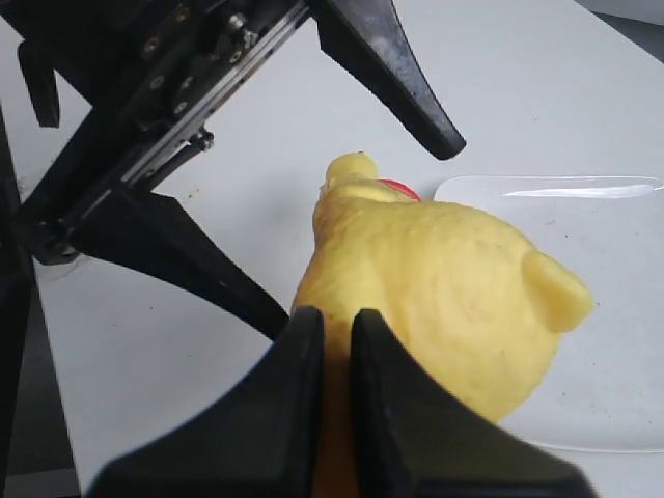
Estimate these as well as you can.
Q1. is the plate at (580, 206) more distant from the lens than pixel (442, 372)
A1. Yes

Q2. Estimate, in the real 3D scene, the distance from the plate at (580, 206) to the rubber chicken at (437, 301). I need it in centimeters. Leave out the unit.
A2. 38.4

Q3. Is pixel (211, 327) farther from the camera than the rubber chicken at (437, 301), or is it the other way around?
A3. pixel (211, 327)

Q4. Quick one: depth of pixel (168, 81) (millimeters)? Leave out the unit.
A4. 152

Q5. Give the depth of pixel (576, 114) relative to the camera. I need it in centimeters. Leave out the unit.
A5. 53.1

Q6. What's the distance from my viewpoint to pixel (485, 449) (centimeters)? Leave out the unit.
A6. 6.1

